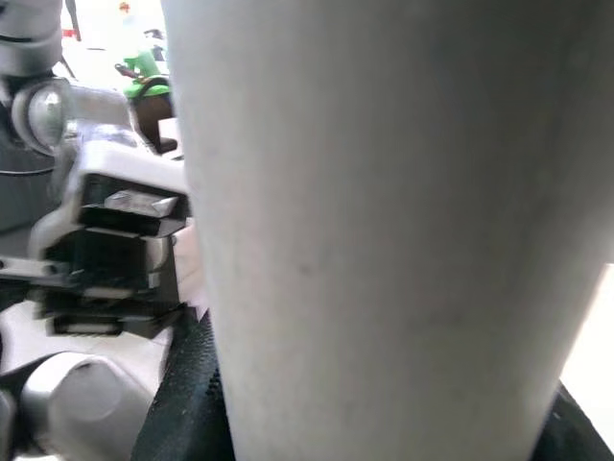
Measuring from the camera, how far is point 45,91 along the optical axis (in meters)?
0.287

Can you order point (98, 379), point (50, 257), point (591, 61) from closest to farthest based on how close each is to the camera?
point (591, 61) < point (50, 257) < point (98, 379)

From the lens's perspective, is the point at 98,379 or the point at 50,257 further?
the point at 98,379

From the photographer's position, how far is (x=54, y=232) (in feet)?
0.571

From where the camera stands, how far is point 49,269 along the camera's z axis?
0.189 meters

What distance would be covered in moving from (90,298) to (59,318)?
0.107ft

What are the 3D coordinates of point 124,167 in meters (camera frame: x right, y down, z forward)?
(-0.062, -0.020, 0.132)

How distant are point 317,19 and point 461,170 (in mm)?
23

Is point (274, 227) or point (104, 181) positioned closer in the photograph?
point (274, 227)

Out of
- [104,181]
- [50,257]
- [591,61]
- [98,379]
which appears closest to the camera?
[591,61]

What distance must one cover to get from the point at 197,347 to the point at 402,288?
0.125 feet

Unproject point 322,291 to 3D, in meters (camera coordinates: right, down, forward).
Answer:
(0.002, 0.009, 0.051)

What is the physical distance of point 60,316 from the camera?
22.7 centimetres

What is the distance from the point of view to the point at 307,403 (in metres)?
0.058

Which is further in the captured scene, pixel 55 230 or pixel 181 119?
pixel 55 230

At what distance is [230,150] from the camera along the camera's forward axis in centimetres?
4.9

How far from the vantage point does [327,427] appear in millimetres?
59

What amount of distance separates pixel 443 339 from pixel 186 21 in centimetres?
5.1

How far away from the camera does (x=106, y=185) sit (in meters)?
0.134

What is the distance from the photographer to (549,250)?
0.163 feet

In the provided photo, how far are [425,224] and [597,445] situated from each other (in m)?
0.049

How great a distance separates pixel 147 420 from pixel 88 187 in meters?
0.100

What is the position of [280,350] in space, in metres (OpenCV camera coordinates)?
(-0.004, 0.018, 0.056)
